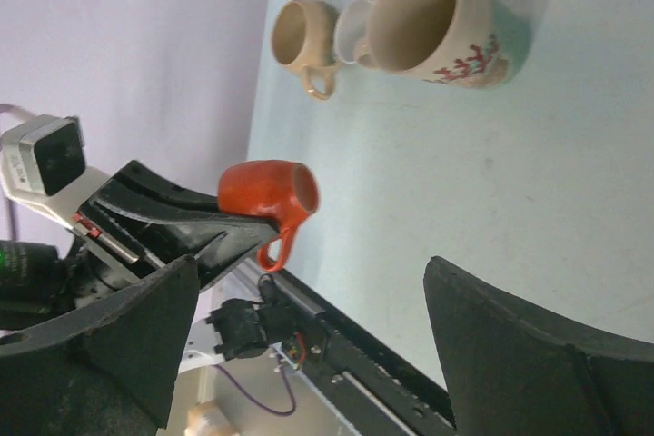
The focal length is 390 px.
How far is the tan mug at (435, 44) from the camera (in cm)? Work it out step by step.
True size ≈ 12.5 cm
Edge pixels: (357, 44), (499, 44)
Size in the image = 499 - 357 = 142 px
Depth = focal length × true size / size in the image = 390 × 12.5 / 142 = 34.3 cm
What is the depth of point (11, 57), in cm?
58.4
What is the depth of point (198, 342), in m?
0.574
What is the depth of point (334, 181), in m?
0.593
